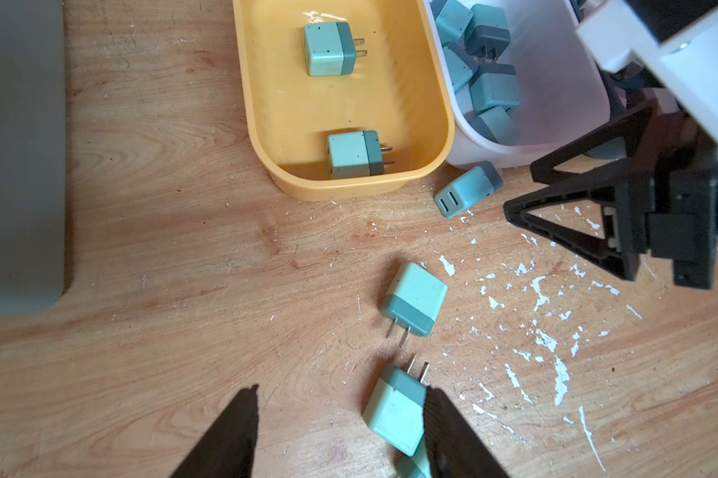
Input: Still short of the yellow tray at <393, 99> after the jaws advance 200 millimetres straight ahead?
Output: yes
Input: How far is the mint green plug at <393, 409> from the end of the gripper fingers in mm? Roughly is fine. Say it as you would aloud.
Output: one hundred fifty-five millimetres
Input: In the wrist camera image, does the gripper need to move up or down to point straight at the yellow tray?
Output: up
Input: Please say if the yellow tray is on the left or right of the tool.
Output: right
